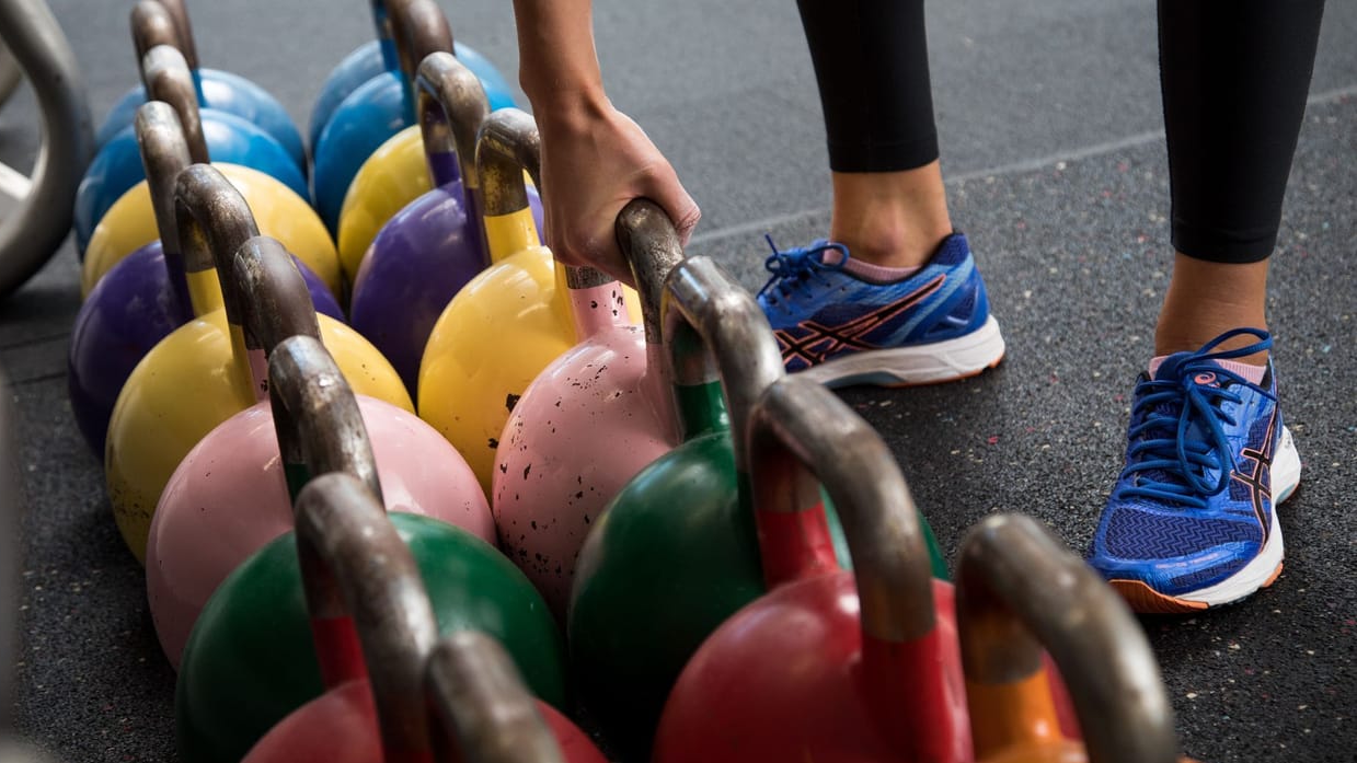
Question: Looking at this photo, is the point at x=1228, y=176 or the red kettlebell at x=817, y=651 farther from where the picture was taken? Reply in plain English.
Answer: It's the point at x=1228, y=176.

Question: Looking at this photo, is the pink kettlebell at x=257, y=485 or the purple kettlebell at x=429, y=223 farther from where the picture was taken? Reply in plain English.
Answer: It's the purple kettlebell.

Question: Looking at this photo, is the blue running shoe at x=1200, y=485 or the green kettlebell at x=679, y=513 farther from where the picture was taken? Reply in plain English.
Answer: It's the blue running shoe.

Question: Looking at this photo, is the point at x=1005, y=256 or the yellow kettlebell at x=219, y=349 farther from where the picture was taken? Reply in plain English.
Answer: It's the point at x=1005, y=256.

